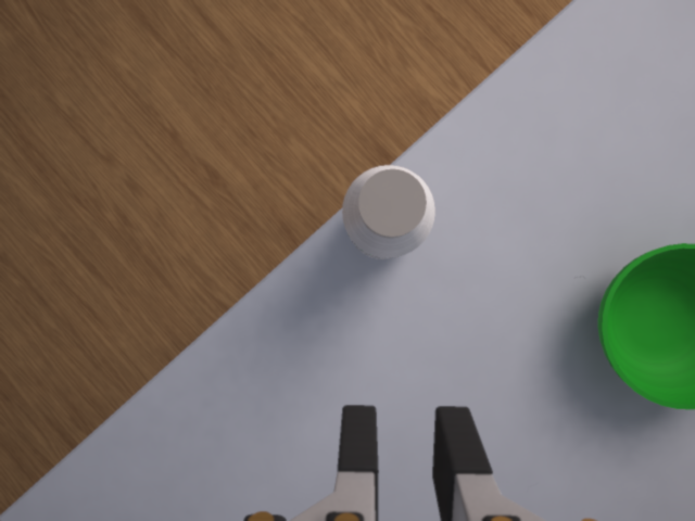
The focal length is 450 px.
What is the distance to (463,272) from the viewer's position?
30.9 centimetres

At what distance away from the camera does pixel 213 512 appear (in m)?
0.314

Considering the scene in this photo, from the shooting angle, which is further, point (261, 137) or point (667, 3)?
point (261, 137)

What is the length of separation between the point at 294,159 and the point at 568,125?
0.773m

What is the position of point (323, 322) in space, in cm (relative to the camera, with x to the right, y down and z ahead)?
(-1.7, 4.3, 31.2)

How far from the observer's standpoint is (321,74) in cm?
101.8

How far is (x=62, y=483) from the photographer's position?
12.54 inches

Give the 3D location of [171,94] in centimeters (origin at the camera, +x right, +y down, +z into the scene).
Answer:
(-40.3, -37.8, 103.1)

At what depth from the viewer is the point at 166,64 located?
1.031 m

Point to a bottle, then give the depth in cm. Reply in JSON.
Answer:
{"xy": [388, 212], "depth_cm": 19.9}

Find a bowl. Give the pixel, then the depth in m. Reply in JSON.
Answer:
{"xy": [653, 325], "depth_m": 0.300}

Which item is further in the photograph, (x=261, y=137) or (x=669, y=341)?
(x=261, y=137)

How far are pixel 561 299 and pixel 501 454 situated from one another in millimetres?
113

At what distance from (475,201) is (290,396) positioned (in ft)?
0.608

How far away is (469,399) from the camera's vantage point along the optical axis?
1.011 feet

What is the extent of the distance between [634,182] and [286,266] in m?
0.244

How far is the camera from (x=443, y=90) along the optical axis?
1.007 m

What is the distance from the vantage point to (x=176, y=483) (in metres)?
0.315
